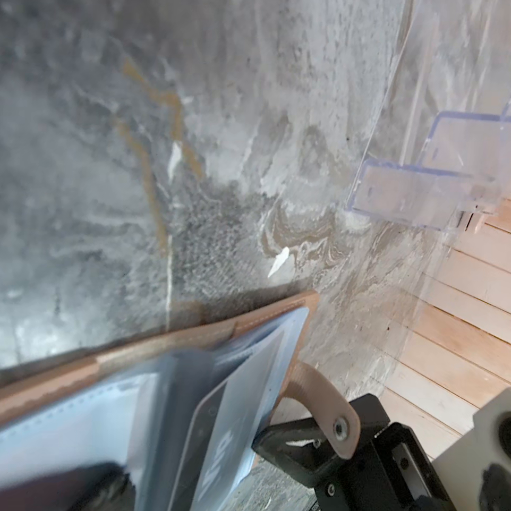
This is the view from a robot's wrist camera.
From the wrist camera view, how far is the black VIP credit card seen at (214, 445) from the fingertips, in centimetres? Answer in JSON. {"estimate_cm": 5.0}
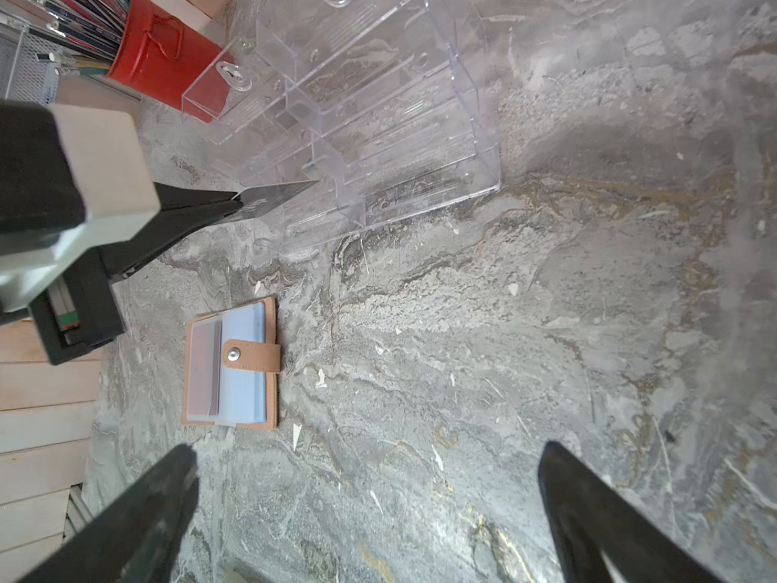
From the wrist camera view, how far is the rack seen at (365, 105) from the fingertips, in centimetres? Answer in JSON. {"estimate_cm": 25.6}
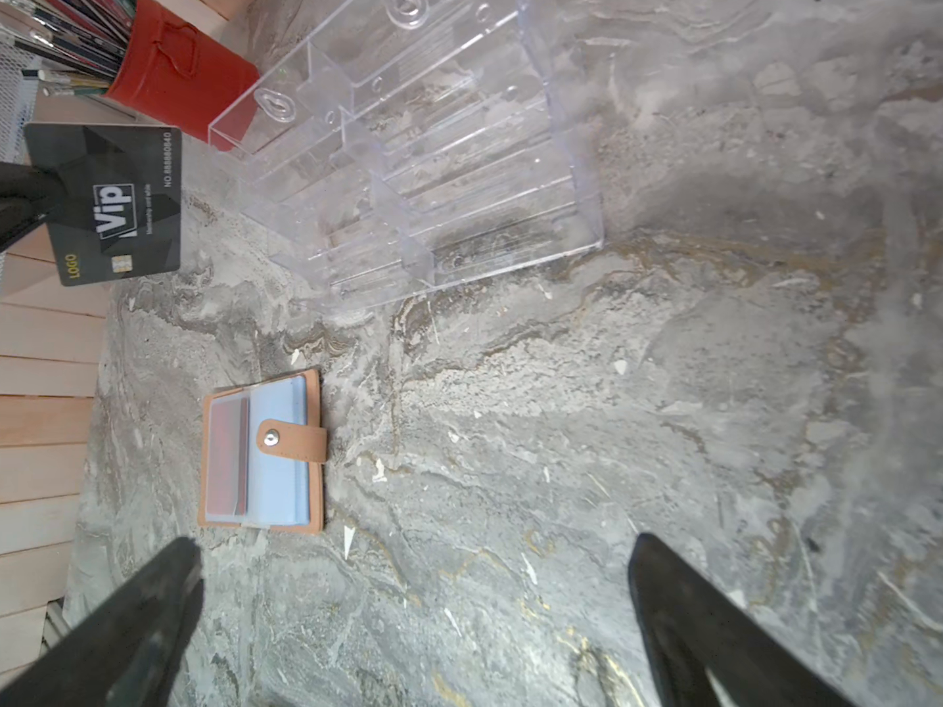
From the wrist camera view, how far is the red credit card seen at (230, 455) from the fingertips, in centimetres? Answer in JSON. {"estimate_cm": 32.3}
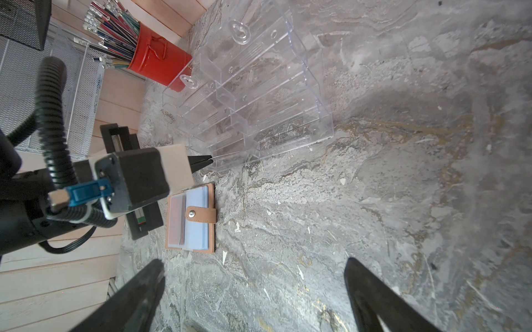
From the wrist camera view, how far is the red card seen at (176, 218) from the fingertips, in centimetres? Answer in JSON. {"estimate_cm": 31.8}
